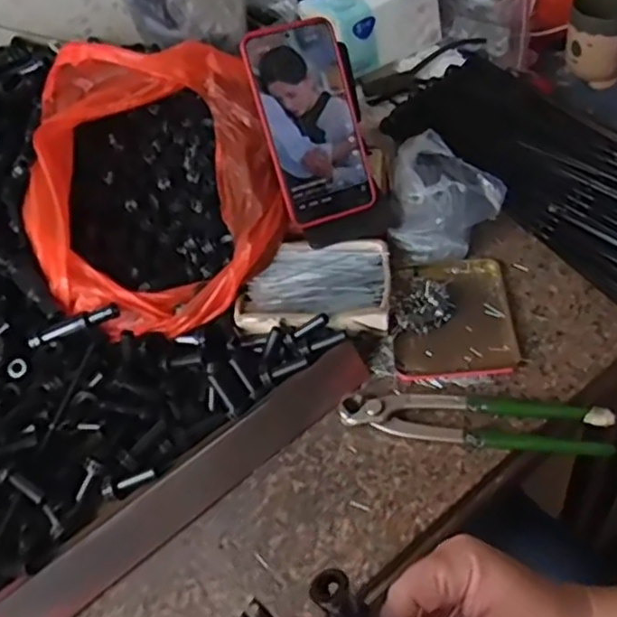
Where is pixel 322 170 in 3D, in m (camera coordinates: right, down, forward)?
(0.013, -0.118, 0.563)

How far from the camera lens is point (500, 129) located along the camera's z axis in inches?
25.58

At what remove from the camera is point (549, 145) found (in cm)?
62.3

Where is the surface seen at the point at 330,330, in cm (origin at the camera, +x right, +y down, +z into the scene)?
(2.0, 1.7, 55.7)

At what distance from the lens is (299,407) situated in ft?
1.76

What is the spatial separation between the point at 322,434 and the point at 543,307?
0.22 metres

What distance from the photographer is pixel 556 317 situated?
21.82 inches

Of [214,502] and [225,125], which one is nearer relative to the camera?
[214,502]

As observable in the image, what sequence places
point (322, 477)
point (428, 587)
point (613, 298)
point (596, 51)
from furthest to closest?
1. point (596, 51)
2. point (613, 298)
3. point (322, 477)
4. point (428, 587)

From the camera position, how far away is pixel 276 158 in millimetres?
558

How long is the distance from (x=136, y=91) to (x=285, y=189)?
17.3 centimetres

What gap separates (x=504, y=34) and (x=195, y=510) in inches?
25.04

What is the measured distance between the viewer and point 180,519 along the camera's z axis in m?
0.50

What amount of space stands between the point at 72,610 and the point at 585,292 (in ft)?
1.48

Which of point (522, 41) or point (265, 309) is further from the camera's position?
point (522, 41)

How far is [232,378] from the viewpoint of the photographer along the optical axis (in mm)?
535

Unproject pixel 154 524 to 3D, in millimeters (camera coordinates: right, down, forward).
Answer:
(-101, 145, 491)

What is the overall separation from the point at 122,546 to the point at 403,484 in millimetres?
192

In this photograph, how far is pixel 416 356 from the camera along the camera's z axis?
1.807 ft

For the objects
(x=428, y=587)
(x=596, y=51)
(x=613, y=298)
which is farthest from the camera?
(x=596, y=51)

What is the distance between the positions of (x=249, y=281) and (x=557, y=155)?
31.5 cm

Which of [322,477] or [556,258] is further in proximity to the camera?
[556,258]

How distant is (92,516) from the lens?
508 mm
